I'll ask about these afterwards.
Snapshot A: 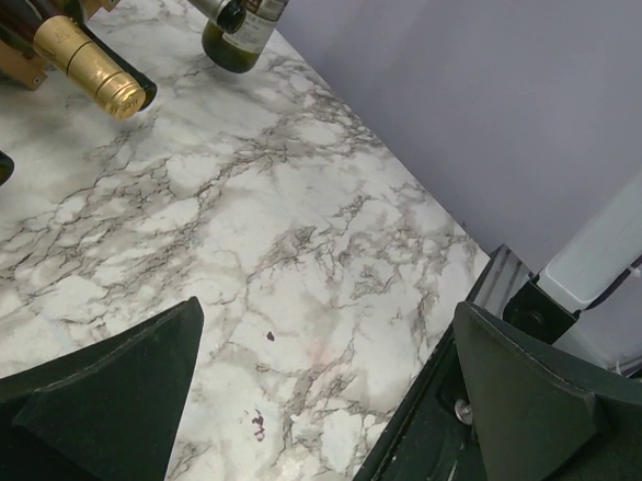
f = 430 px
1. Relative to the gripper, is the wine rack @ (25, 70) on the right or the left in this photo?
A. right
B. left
B
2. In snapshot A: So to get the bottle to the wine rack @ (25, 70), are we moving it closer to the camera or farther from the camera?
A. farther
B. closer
A
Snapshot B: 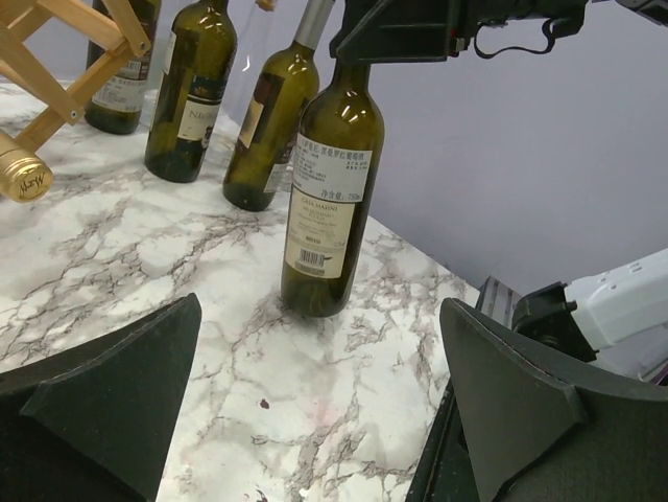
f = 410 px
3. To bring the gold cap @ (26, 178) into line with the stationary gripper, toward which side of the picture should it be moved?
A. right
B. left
A
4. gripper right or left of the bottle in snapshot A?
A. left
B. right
B
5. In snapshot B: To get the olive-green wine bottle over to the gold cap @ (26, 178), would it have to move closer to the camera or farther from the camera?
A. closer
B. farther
A
